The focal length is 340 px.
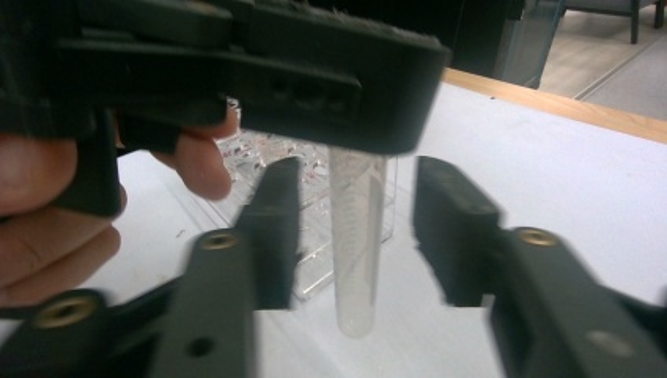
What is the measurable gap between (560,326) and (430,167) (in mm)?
63

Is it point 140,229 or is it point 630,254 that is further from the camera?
point 140,229

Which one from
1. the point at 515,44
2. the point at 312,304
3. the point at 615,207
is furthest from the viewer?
the point at 515,44

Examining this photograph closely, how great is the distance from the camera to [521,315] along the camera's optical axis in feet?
0.24

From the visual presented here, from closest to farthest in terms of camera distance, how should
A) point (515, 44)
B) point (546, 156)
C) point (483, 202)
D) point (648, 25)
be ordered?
1. point (483, 202)
2. point (546, 156)
3. point (515, 44)
4. point (648, 25)

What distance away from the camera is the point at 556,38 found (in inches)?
110.43

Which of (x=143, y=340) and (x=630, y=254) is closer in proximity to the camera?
(x=143, y=340)

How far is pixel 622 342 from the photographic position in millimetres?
57

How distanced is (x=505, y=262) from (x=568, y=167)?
0.26 metres

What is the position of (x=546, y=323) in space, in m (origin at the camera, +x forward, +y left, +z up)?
(0.064, -0.040, -0.025)

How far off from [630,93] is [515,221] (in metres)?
2.38

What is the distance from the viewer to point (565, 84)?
6.875 ft

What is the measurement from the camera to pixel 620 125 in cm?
37.5

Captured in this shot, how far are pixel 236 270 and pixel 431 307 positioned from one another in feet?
0.49

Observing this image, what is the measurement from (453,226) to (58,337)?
0.299 ft

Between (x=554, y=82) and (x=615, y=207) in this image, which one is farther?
(x=554, y=82)

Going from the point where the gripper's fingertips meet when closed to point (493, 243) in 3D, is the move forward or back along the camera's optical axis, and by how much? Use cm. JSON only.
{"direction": "back", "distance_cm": 2.2}

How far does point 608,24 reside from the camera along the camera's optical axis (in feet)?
9.99

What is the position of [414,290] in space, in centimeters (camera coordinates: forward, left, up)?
(20.5, -4.9, -6.1)

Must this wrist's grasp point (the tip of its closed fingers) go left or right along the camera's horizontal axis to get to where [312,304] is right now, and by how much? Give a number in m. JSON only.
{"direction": "left", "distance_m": 0.021}

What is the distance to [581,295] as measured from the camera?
67mm

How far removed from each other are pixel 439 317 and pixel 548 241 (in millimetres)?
122

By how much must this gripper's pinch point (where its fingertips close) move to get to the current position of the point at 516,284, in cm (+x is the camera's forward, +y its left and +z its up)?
(-3.6, -3.2, -1.5)

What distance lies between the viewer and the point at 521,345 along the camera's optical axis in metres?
0.07

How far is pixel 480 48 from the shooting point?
1324mm

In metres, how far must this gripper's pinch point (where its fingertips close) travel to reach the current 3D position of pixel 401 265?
0.12

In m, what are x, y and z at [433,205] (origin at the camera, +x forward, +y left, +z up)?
(0.106, -0.031, -0.005)
